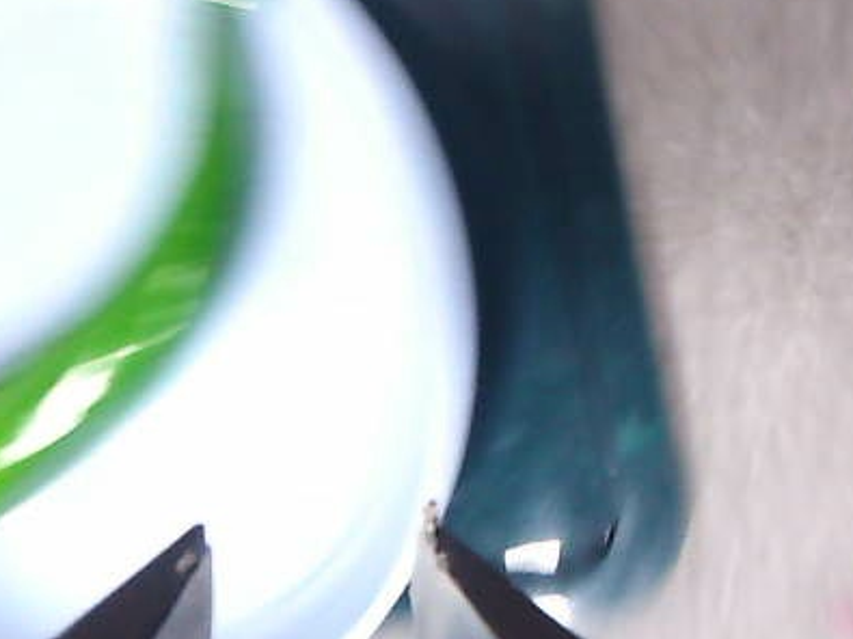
Q: To bring the blue plate at column 318, row 257 to the dark tray at column 566, row 277, is the motion to the right or to the left in the image?
A: right
Q: Is moving left what the pepper at column 74, row 355 must do to come in line with the stationary gripper? Reply YES or NO.
A: NO
Q: From what you can see on screen, is the blue plate at column 318, row 257 up or down from the pepper at column 74, row 355?
A: up
Q: For the gripper to back away from the dark tray at column 566, row 277, is the correct image-space direction up or down?
A: down
